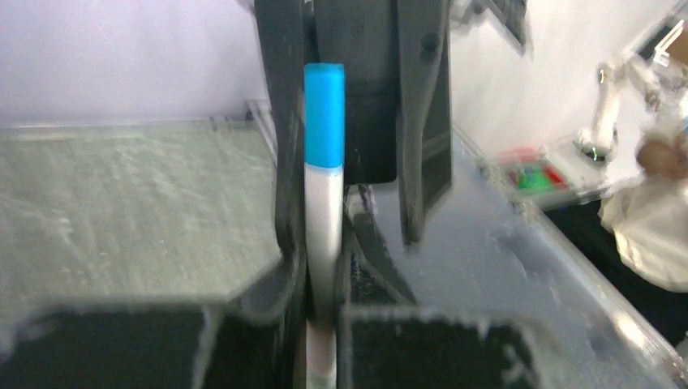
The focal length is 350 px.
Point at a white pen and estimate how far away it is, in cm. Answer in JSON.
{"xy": [325, 79], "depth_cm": 9.7}
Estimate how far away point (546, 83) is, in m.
1.72
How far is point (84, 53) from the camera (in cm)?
54.6
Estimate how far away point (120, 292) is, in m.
0.41
